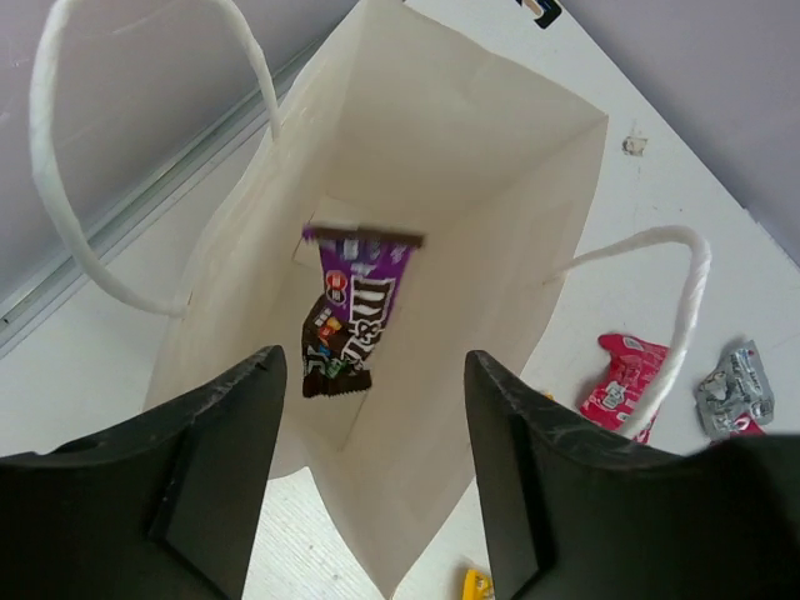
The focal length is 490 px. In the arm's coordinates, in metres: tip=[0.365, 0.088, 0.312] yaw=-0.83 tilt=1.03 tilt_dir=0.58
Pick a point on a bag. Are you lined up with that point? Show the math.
Bag: pixel (406, 128)
Spot straight below the gripper: (304, 363)
Offset right in the image ≈ 0.040 m
Offset up in the image ≈ 0.129 m
Image right, in the arm's axes = (cos(yaw), sin(yaw)) = (cos(-0.83), sin(-0.83)) = (0.675, -0.738)
Image up, in the arm's axes = (-sin(yaw), cos(yaw)) = (0.738, 0.675)
Move = offset right × image right + offset up × image up = 0.040 × (0.675, -0.738) + 0.129 × (0.738, 0.675) = (0.122, 0.058) m
Target = tip + move = (0.365, 0.088) + (0.122, 0.058) = (0.487, 0.146) m
Length of the move = √(0.122² + 0.058²) = 0.135 m
Lined up (within 0.02 m)? 0.135 ≥ 0.02, so no
